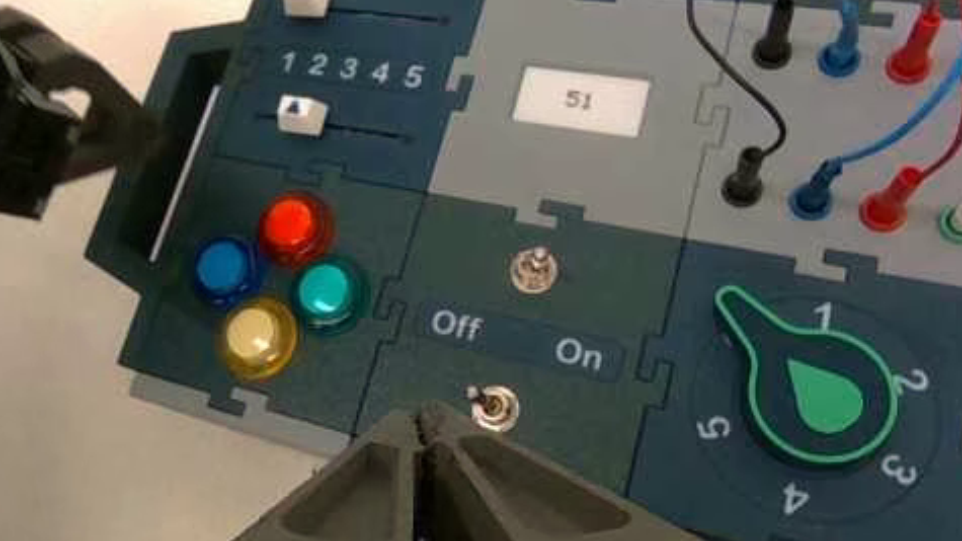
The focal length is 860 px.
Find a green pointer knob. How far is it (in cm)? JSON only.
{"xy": [823, 392], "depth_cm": 26.2}
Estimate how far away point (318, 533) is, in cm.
9.0
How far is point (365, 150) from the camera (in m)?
0.361
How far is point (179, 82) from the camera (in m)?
0.403
